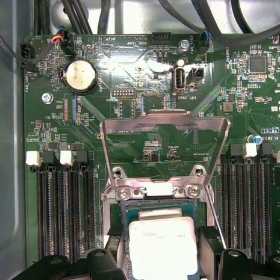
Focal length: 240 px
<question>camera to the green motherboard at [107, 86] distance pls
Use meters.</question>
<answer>About 0.167 meters</answer>
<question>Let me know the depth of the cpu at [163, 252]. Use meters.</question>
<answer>About 0.146 meters</answer>
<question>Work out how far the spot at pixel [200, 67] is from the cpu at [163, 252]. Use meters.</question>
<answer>About 0.126 meters</answer>
